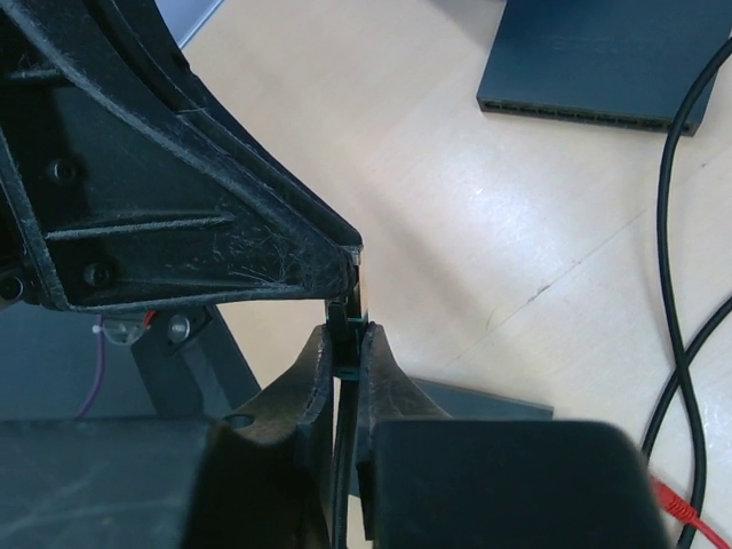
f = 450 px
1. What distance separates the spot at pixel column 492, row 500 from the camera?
1.2in
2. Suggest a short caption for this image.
Robot gripper above a pale work surface
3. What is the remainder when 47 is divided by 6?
The remainder is 5.
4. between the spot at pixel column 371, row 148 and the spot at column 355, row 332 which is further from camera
the spot at pixel column 371, row 148
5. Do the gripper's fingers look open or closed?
Closed or nearly closed
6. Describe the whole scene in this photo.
A black robotic gripper fills much of the left and bottom of the view, above a pale, wood-like surface with a few scuff marks. A dark, flat, box-like object sits at the top right, and another dark flat item is partly hidden behind the gripper. Black cable runs down the right side, near a red cable at the bottom right.
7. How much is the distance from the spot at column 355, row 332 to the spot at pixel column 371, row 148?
12.8in
